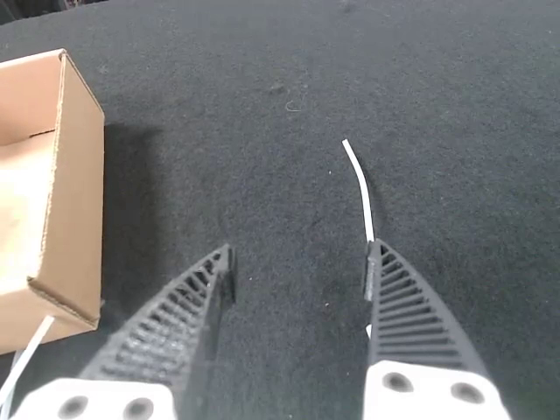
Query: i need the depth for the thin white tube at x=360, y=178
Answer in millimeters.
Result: 228mm
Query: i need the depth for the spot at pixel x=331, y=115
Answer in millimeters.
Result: 261mm
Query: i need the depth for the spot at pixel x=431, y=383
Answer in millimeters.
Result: 77mm
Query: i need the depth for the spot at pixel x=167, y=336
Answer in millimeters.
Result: 93mm
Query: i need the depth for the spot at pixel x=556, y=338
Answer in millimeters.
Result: 170mm
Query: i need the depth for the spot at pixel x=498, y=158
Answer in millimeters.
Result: 227mm
